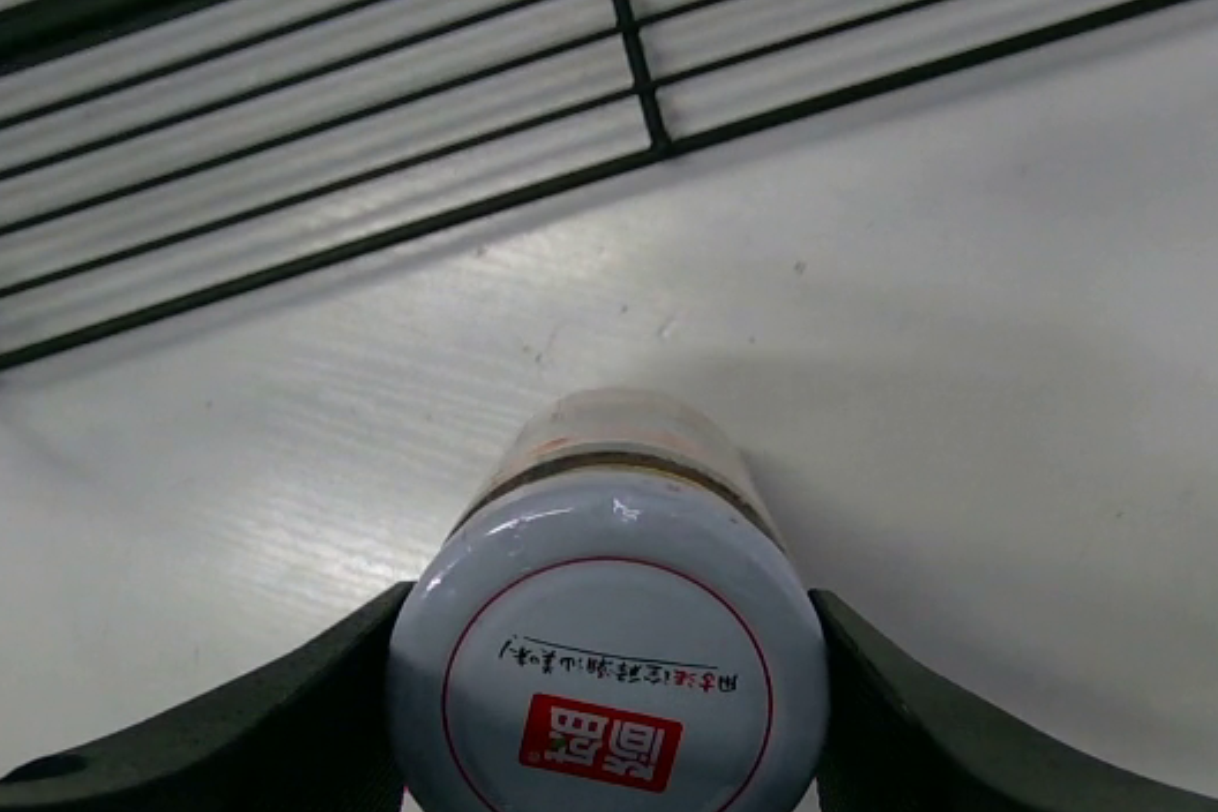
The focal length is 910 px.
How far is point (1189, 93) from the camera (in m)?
0.232
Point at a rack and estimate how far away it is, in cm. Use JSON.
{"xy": [169, 128], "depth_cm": 25.1}
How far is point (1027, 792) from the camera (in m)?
0.068
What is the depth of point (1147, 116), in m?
0.233
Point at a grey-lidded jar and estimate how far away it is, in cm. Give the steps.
Location: (610, 674)
Edge pixels: (450, 540), (806, 787)
Apparent size = √((806 - 450)² + (787 - 540)²) = 433 px
Real size ≈ 5.8 cm
Depth = focal length · real size / apparent size = 910 · 5.8 / 433 = 12.2 cm
